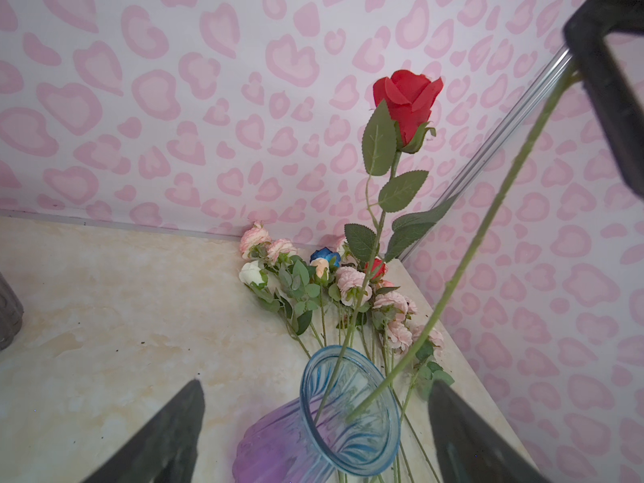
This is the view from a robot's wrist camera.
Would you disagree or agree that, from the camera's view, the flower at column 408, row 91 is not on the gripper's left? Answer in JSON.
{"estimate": "agree"}
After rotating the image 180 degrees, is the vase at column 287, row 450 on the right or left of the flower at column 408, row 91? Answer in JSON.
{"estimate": "right"}
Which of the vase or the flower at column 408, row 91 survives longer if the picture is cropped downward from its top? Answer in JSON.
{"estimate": "the vase"}
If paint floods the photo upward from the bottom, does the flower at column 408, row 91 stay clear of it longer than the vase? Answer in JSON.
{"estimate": "yes"}
